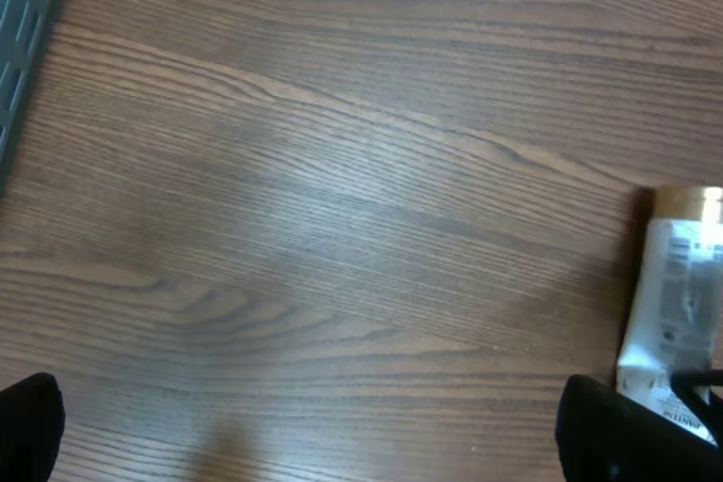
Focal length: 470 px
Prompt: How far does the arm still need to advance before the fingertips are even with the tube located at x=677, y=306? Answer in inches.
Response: 8.5 inches

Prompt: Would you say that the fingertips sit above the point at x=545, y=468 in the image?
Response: yes

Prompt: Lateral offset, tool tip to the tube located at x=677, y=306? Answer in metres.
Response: 0.276 metres right

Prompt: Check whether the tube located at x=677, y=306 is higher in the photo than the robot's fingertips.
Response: yes

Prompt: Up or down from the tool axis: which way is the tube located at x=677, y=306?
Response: down

